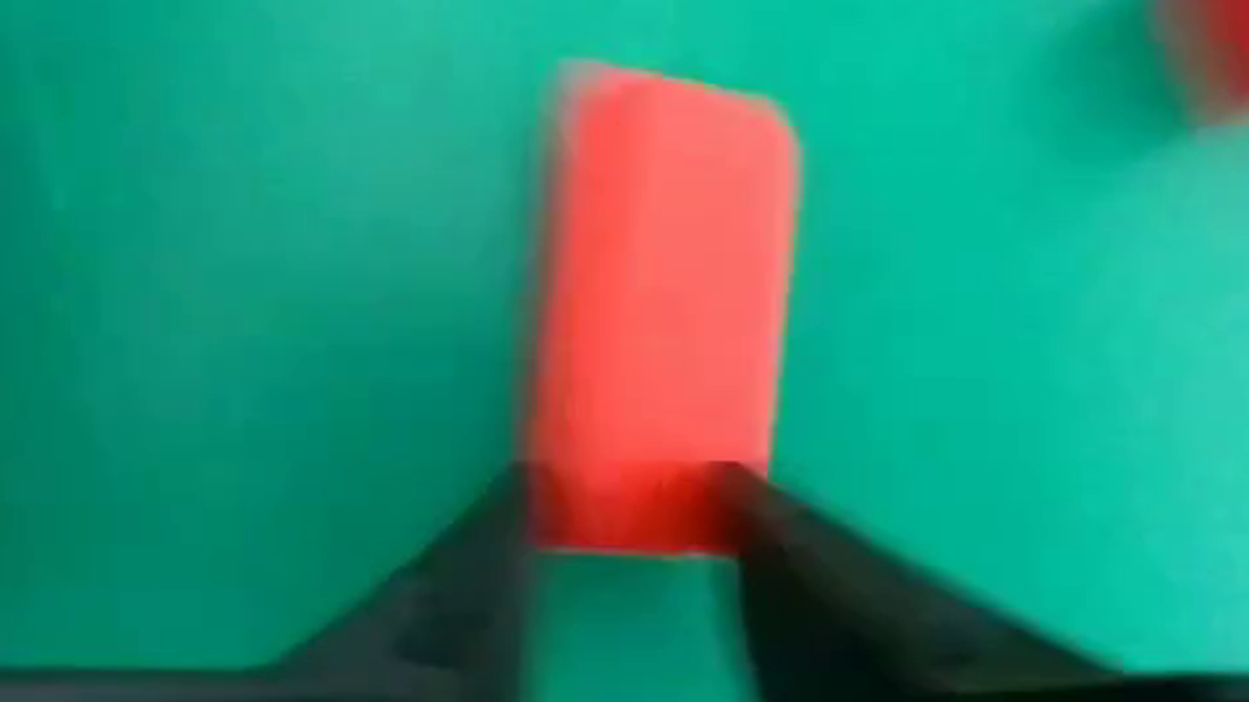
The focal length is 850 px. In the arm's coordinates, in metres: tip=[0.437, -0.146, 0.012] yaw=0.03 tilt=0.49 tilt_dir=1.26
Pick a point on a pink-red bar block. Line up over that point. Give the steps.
Pink-red bar block: pixel (658, 307)
Where the gripper would land: (619, 492)
Offset right in the picture ≈ 0.004 m
Offset up in the picture ≈ 0.023 m
Picture right, in the arm's axes = (cos(yaw), sin(yaw)) = (cos(0.03), sin(0.03)) = (1.000, 0.030)
Picture up, in the arm's axes = (-sin(yaw), cos(yaw)) = (-0.030, 1.000)
Move = offset right × picture right + offset up × picture up = 0.004 × (1.000, 0.030) + 0.023 × (-0.030, 1.000) = (0.003, 0.023) m
Target = tip + move = (0.437, -0.146) + (0.003, 0.023) = (0.440, -0.123) m
Distance to move = √(0.003² + 0.023²) = 0.023 m
Already lined up (within 0.02 m)? 0.023 ≥ 0.02, so no
